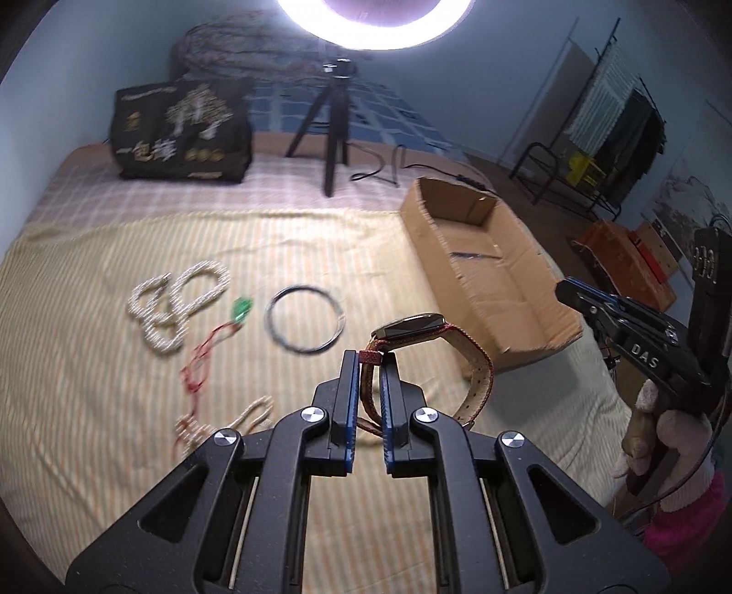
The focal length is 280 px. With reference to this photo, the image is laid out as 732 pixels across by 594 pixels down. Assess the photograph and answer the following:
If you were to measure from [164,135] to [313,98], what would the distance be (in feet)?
2.128

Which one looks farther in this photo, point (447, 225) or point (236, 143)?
point (447, 225)

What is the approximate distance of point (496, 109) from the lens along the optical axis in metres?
1.566

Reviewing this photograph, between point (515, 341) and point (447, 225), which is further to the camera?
point (447, 225)

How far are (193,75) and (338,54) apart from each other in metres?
0.557

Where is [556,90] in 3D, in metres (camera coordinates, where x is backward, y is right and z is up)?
(-1.386, 1.456, 1.532)

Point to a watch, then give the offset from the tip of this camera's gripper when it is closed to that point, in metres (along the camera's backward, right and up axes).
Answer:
[414, 327], offset (0.015, 0.020, 0.019)

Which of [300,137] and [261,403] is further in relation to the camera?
[300,137]

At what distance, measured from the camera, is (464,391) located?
0.825ft

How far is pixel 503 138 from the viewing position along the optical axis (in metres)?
1.771

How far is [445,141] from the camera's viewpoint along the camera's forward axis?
808 mm

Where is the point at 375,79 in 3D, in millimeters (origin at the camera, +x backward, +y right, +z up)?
(-1313, 48, 1218)

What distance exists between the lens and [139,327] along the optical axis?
0.628ft

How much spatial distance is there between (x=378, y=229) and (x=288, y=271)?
14.1cm

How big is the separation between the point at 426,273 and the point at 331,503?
10.16 inches

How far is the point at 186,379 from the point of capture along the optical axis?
0.185 meters

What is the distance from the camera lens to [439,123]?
64.39 inches

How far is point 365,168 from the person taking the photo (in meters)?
0.476
